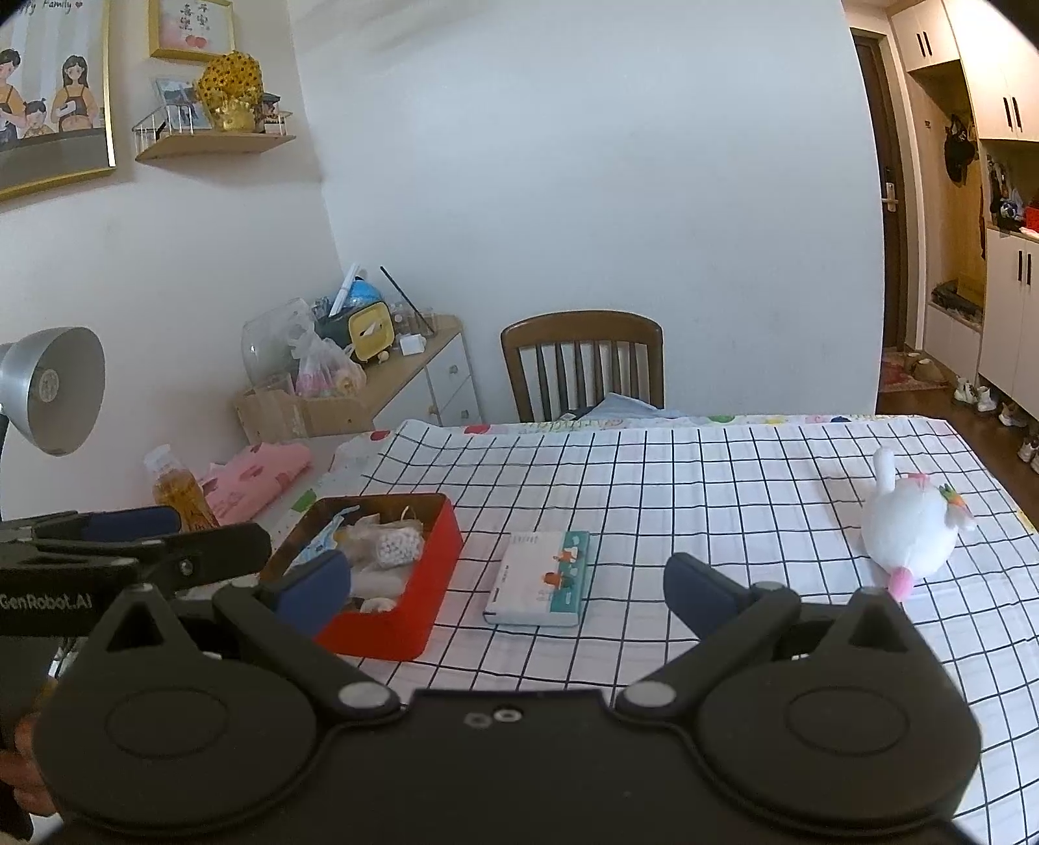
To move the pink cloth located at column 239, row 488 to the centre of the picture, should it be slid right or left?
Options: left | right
right
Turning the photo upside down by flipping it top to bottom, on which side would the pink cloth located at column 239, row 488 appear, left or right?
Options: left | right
left
